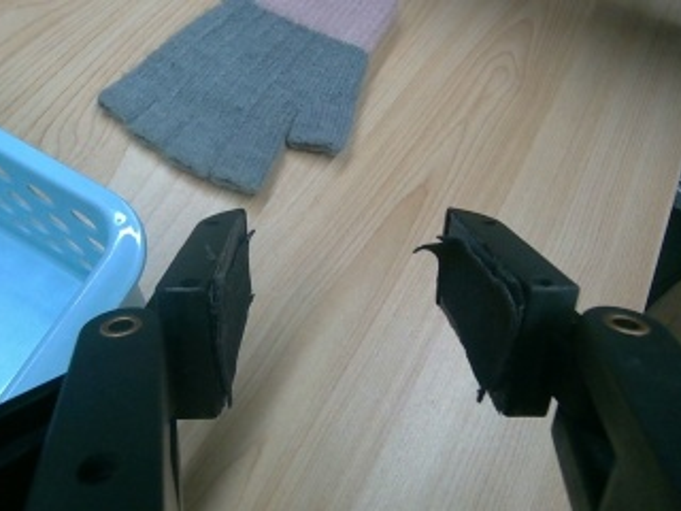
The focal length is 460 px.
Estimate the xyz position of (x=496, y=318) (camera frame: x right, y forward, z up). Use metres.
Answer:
(0.029, 0.086, -0.012)

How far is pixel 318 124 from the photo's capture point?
231 millimetres

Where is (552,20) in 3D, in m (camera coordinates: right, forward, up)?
(0.138, 0.309, 0.154)

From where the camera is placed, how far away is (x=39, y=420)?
0.066 meters

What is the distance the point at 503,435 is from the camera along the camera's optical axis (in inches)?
7.59

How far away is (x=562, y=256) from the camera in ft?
0.770

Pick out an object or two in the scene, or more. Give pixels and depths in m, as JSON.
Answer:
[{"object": "light blue basket", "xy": [24, 245], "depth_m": 0.184}]

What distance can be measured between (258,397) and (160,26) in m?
0.206

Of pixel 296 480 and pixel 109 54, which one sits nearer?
pixel 296 480

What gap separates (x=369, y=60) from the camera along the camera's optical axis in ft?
0.867

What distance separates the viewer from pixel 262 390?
181 mm

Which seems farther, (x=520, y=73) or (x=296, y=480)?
(x=520, y=73)

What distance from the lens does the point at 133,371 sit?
63 millimetres

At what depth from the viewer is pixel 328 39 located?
256 mm

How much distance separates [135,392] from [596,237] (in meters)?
0.244

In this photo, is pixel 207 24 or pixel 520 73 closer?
pixel 207 24

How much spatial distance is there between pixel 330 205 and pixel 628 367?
16.8 cm

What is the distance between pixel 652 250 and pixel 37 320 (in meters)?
0.291
